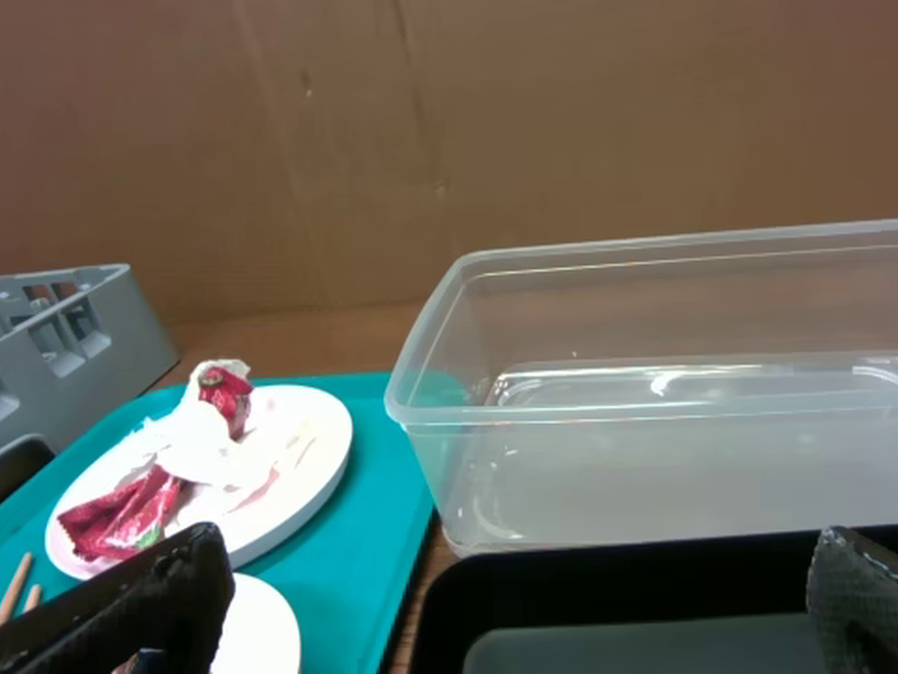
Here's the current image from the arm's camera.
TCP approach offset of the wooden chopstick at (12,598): 174 mm
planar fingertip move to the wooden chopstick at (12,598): Left: 287 mm / down: 206 mm
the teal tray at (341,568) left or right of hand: Left
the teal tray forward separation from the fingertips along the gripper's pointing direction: 177 mm
